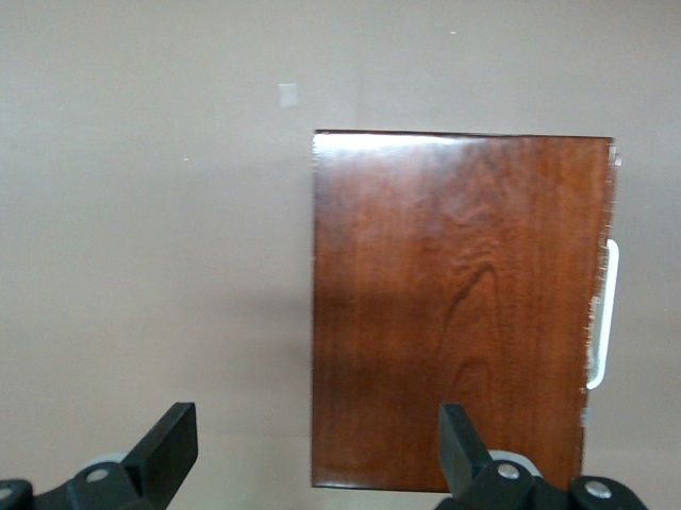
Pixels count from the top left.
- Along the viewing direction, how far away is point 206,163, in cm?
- around 56.9 cm
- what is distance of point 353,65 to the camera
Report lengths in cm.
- around 54.4 cm
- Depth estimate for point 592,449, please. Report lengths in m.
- around 0.617 m
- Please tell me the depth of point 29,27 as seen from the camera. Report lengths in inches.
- around 21.6 in
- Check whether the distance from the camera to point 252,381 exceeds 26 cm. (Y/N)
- Y
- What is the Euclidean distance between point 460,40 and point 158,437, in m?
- around 0.573 m
